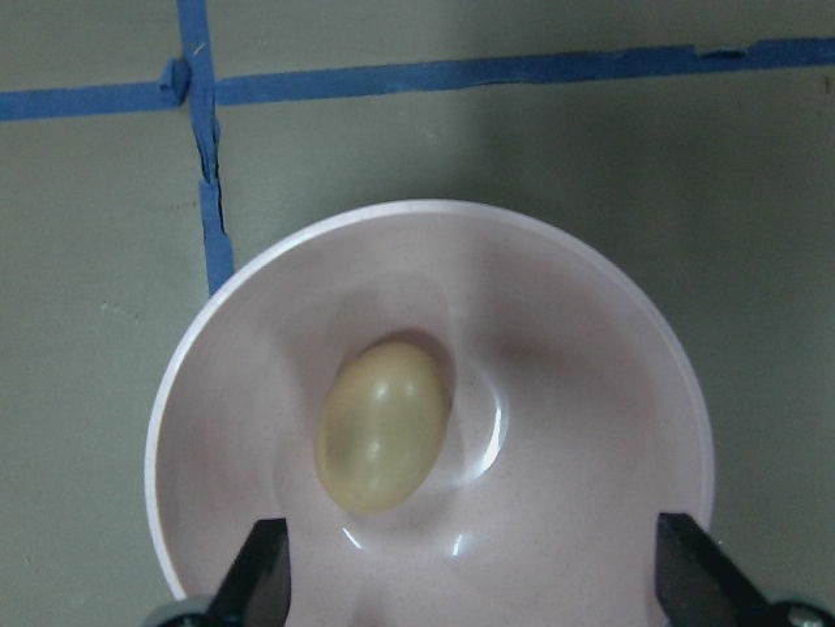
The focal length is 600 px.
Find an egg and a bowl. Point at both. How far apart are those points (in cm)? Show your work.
Egg: pixel (384, 418), depth: about 19.4 cm
Bowl: pixel (578, 431), depth: about 20.5 cm
Difference in the image plane: about 6.6 cm
Depth difference = 20.5 - 19.4 = 1.1 cm
Distance = sqrt(difference in the image plane^2 + depth difference^2) = sqrt(6.6^2 + 1.1^2) = 6.7 cm
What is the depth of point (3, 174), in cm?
21.6
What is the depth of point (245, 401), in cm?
18.8
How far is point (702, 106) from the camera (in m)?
0.217
